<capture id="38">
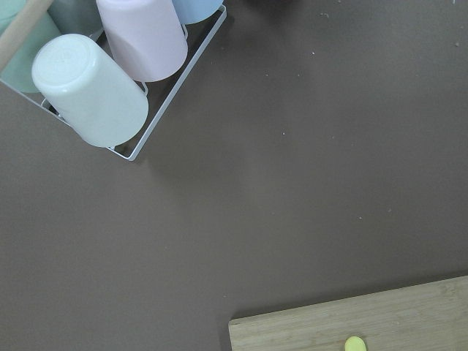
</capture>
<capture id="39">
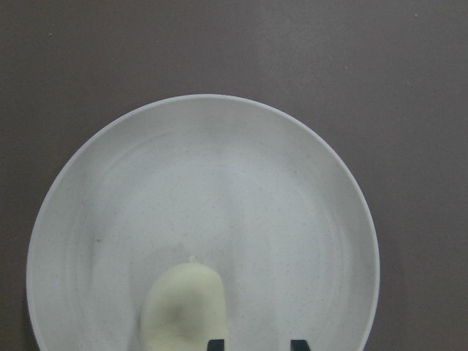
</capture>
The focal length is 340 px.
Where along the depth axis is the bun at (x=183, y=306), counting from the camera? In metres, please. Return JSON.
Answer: {"estimate_m": 0.206}
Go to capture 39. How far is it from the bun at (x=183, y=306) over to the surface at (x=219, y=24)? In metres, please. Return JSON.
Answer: {"estimate_m": 0.206}
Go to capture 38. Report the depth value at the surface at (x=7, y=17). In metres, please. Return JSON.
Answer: {"estimate_m": 0.278}
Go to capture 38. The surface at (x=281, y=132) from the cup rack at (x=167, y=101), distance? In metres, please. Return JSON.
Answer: {"estimate_m": 0.145}
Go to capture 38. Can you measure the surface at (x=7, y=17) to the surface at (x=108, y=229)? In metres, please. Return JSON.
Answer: {"estimate_m": 0.234}
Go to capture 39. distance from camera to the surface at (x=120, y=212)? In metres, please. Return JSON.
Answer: {"estimate_m": 0.218}
